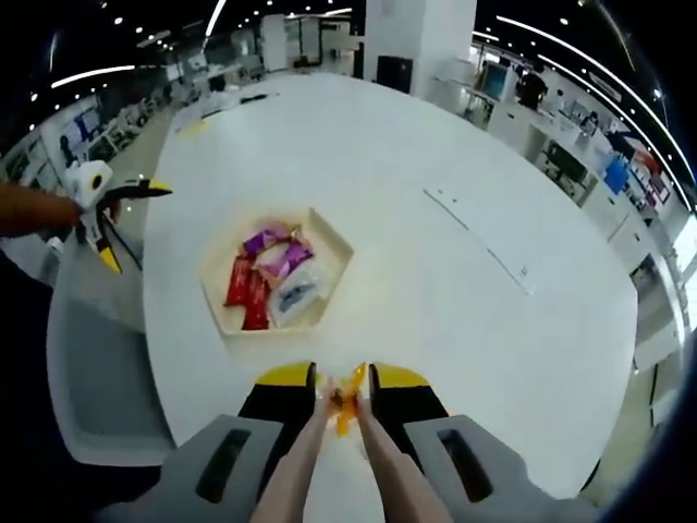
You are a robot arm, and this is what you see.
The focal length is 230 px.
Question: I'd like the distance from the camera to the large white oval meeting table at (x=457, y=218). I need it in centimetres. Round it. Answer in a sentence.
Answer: The distance between the lens and the large white oval meeting table at (x=457, y=218) is 40 cm.

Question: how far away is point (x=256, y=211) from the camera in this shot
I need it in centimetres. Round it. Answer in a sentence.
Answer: Measured from the camera, point (x=256, y=211) is 40 cm away.

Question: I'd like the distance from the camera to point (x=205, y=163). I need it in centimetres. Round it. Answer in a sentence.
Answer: In camera coordinates, point (x=205, y=163) has a depth of 52 cm.

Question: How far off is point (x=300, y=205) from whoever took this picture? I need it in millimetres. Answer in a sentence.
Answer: The distance from the camera to point (x=300, y=205) is 407 mm.

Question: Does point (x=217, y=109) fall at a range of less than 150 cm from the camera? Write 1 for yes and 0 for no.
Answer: 1

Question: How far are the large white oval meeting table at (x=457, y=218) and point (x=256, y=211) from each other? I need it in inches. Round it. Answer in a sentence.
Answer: Going straight from the large white oval meeting table at (x=457, y=218) to point (x=256, y=211) covers 15 in.

